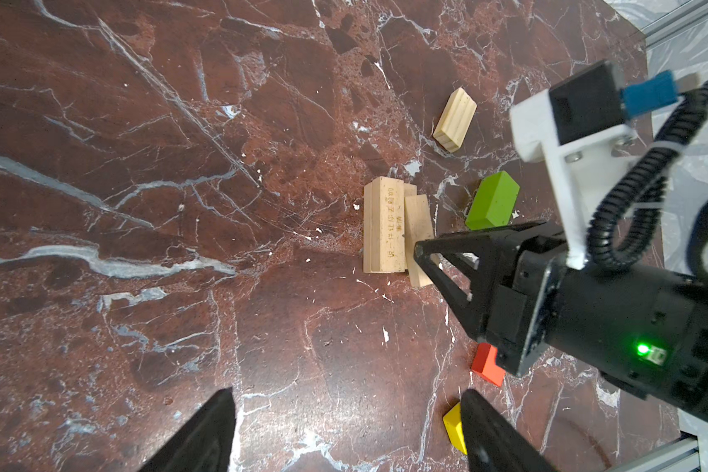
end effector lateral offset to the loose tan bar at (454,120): Right 4.5 in.
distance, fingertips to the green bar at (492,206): 10.3 in.
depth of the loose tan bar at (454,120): 11.7 in.
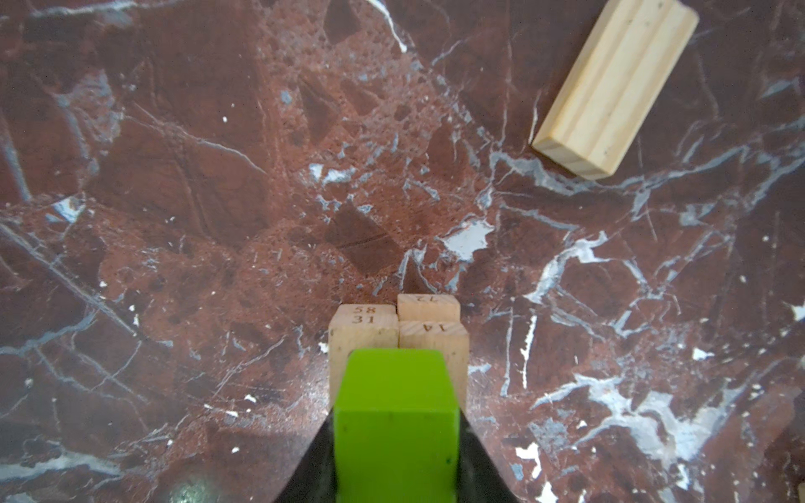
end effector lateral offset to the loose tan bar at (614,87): Right 3.3 in.
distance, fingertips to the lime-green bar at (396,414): 1.2 in.
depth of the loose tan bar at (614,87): 4.1 in.
